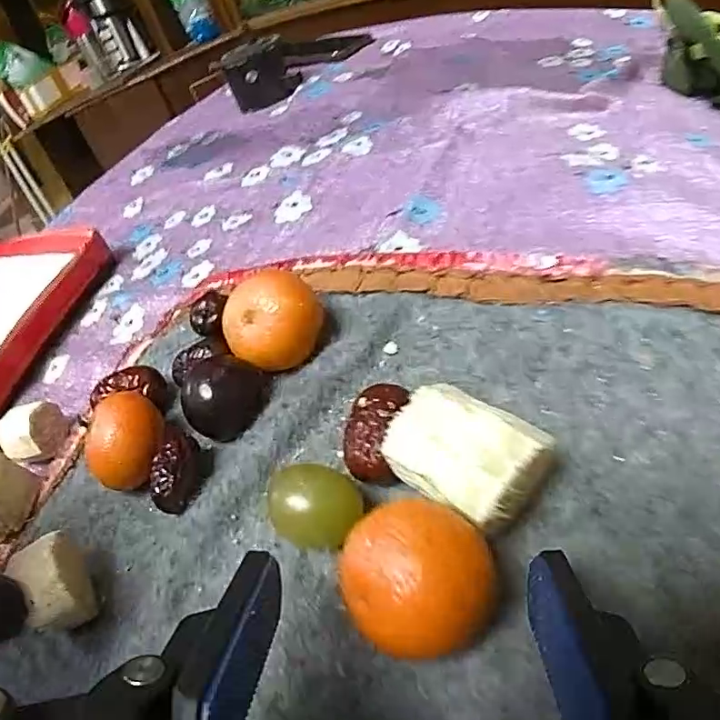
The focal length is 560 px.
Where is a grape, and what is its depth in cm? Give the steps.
Pixel: (311, 504)
Edges: (290, 542), (333, 468)
Size in pixels = sqrt((333 - 290)**2 + (542 - 468)**2) = 86 px
Real size ~ 2.3 cm
Distance = focal length * real size / size in pixels = 560 * 2.3 / 86 = 15.0 cm
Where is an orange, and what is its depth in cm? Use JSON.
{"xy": [417, 590], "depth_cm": 11.0}
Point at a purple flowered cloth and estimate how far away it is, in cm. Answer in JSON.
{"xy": [499, 126], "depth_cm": 29.0}
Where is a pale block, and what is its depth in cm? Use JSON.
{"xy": [467, 458], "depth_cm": 12.9}
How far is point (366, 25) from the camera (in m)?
1.06
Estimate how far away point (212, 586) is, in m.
0.15
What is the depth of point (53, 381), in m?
0.26
